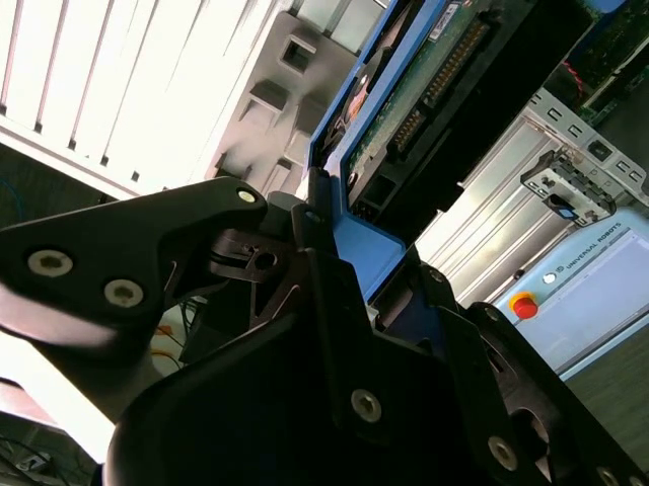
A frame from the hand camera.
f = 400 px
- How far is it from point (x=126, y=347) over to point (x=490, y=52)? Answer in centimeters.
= 11.4
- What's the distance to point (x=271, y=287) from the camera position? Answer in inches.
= 4.4
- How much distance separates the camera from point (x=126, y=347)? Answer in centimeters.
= 6.7
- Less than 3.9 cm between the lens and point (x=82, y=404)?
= No.
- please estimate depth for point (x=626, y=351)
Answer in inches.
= 73.3
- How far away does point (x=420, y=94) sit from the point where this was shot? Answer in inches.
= 4.8
